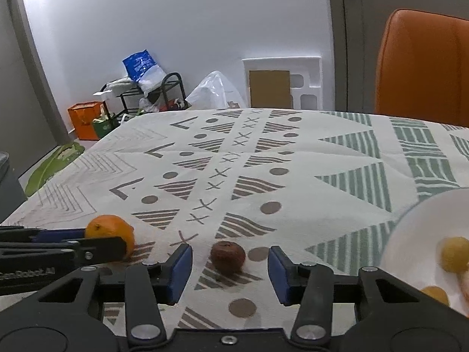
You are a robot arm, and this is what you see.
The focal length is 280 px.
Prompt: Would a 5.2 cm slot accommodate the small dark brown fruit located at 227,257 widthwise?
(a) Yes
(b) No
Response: a

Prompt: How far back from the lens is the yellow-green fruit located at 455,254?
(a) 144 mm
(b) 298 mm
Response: a

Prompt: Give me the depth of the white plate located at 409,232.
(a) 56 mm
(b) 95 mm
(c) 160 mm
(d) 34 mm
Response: c

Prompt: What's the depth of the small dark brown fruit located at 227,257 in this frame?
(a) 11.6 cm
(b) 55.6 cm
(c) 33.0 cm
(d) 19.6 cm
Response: d

